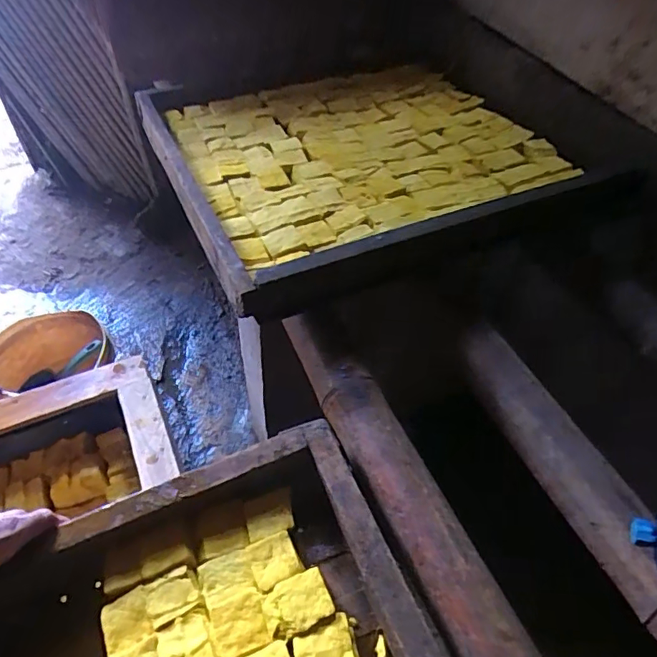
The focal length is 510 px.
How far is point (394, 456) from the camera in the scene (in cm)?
48.6

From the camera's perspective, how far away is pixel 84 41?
3.850 feet

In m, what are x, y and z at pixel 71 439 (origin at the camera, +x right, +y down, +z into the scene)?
(-0.351, 0.151, 0.697)

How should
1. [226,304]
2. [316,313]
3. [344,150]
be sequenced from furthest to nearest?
1. [226,304]
2. [344,150]
3. [316,313]

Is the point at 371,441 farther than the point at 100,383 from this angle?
No

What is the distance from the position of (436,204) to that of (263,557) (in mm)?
489

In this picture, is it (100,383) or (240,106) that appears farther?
(240,106)

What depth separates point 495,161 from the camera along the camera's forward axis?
801 millimetres

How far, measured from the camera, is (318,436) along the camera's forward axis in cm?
49.0

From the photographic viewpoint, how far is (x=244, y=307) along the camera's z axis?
549 millimetres

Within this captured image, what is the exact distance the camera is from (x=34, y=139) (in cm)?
152.4

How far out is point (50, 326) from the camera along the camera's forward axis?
3.352 feet

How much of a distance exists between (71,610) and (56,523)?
79 millimetres

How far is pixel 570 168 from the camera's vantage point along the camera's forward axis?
76.9 cm

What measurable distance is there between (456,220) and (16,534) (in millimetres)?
558

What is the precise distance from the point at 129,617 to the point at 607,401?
0.720 metres

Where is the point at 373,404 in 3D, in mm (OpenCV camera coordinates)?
(46, 77, 518)

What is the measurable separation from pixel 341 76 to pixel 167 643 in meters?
0.944

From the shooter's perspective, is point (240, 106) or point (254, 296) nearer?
point (254, 296)

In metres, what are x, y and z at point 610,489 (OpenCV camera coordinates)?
(0.262, 0.150, 0.475)

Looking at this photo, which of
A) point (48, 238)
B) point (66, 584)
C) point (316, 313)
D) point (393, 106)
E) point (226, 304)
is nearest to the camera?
point (66, 584)

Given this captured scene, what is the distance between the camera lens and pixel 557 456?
51.5cm

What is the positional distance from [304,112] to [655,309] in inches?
24.30
